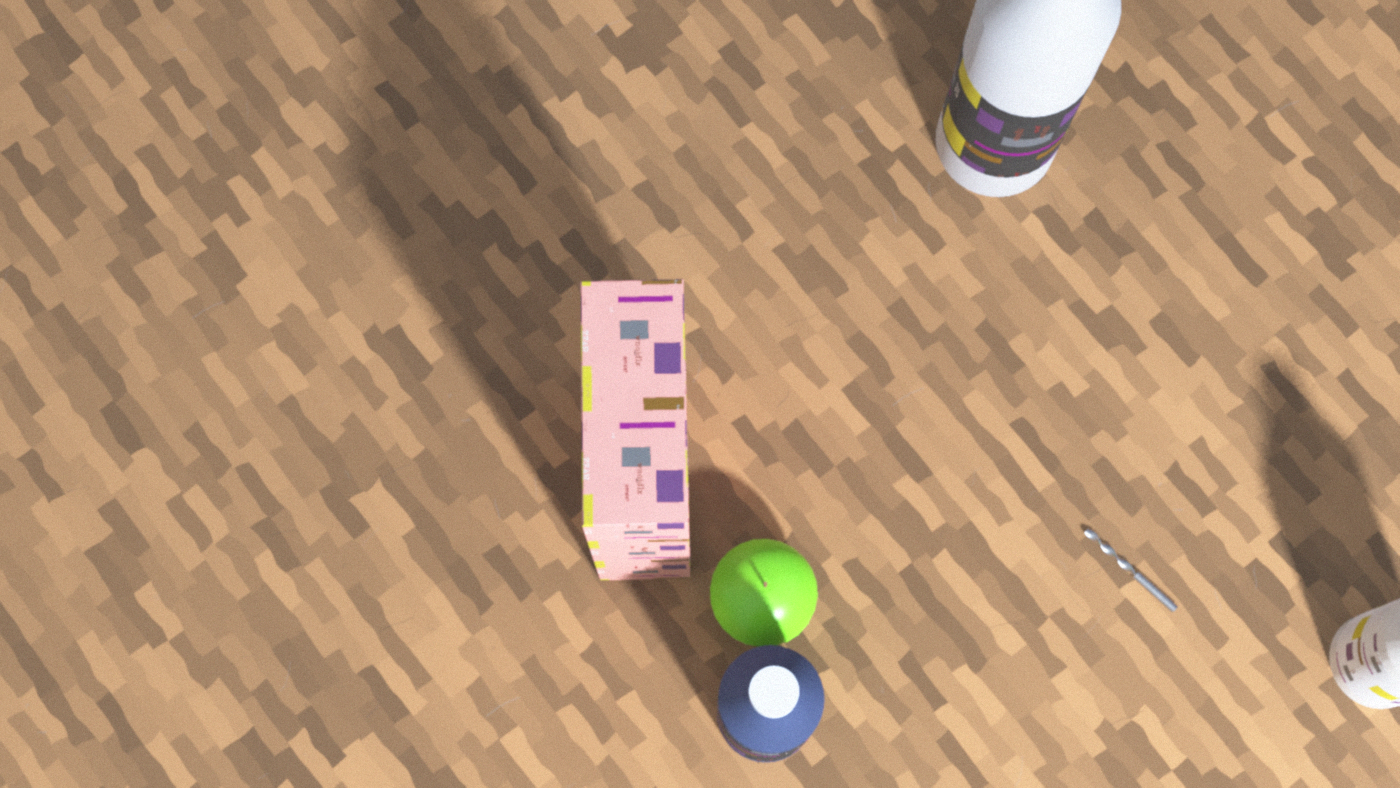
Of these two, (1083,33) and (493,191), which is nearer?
(1083,33)

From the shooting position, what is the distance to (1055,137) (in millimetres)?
1344

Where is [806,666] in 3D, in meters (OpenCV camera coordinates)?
(0.067, 0.171, 1.236)

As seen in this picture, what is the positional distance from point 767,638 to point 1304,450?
40.9 centimetres

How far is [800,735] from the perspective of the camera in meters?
1.23

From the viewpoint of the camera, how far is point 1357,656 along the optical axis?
1.30 m

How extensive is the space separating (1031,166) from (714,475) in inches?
12.25

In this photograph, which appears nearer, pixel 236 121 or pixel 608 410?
pixel 608 410

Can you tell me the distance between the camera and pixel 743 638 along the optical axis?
4.320 ft

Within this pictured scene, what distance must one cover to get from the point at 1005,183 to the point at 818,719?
421mm

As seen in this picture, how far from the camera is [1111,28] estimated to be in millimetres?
1211

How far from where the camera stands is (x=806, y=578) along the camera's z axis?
1.31 metres

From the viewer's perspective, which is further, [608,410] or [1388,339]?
[1388,339]

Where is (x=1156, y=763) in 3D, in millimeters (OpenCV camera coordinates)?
(310, 251, 1339)

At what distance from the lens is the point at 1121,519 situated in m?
1.38

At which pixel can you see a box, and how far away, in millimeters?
[635, 428], 1173 millimeters

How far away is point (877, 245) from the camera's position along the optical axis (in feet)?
4.68

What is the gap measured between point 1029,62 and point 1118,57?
279 millimetres
